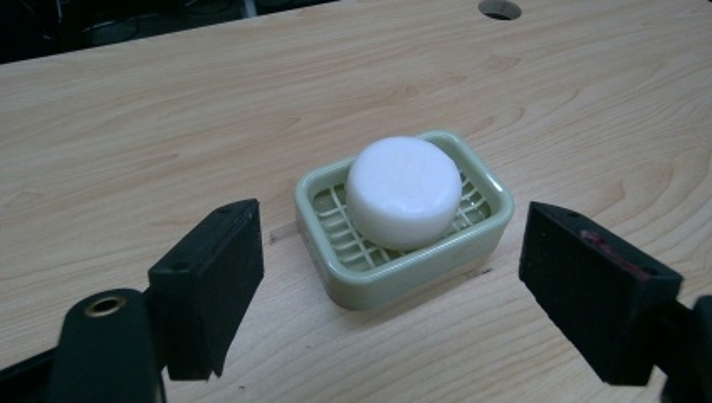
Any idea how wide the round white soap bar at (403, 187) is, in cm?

Approximately 6.3 centimeters.

